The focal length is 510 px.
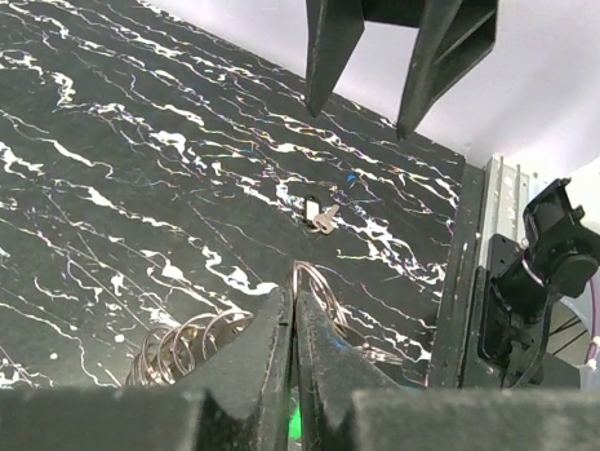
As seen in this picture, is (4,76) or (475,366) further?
(4,76)

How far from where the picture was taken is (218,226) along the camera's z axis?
515 millimetres

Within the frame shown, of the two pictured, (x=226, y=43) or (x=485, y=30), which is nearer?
(x=485, y=30)

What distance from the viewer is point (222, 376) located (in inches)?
3.23

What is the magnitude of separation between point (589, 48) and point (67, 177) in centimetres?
64.6

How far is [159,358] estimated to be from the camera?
0.39 meters

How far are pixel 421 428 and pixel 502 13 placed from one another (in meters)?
0.72

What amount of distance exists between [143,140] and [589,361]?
21.69 inches

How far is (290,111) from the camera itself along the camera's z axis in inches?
27.40

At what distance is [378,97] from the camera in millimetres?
768

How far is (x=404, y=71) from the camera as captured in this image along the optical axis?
737 mm

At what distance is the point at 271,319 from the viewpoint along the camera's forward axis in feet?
0.37

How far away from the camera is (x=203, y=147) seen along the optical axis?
58.8 cm

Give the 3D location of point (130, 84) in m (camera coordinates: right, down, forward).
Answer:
(-0.209, -0.173, 0.627)

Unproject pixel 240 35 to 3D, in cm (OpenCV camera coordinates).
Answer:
(-9.1, -29.0, 78.1)

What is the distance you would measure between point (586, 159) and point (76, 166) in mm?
696

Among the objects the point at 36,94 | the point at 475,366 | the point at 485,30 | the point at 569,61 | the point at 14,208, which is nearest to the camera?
the point at 485,30

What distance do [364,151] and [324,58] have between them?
1.359ft

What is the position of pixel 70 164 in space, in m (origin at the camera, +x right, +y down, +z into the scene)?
(-0.232, -0.061, 0.509)

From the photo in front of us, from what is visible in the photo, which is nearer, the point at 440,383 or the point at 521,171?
the point at 440,383

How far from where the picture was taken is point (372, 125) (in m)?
0.74

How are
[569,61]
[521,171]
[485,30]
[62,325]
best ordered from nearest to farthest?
[485,30] → [62,325] → [569,61] → [521,171]

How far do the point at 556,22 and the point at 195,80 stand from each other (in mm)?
470
